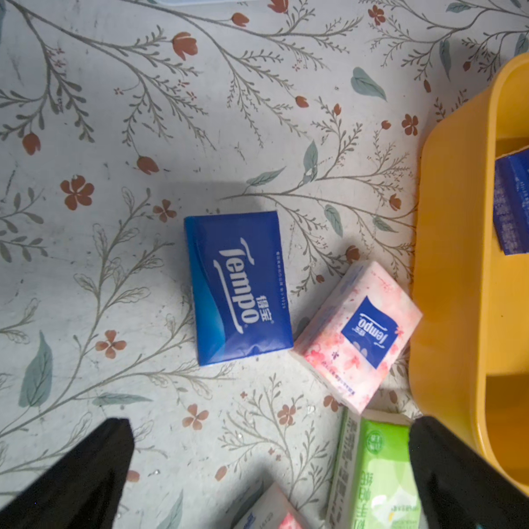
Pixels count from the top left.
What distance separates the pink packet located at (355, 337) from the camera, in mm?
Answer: 176mm.
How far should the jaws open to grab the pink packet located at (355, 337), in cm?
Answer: 5.4cm.
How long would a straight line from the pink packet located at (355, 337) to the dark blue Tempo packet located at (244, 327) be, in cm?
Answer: 6.8cm.
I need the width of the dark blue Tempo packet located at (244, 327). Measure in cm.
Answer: 5.0cm.
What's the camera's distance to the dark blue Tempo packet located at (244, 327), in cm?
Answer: 15.7cm.
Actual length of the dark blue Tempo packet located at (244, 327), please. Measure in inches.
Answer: 2.8in.
